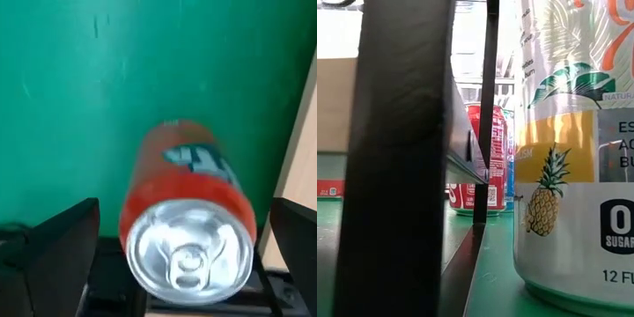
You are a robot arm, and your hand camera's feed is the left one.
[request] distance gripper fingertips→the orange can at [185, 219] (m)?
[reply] 0.019 m.
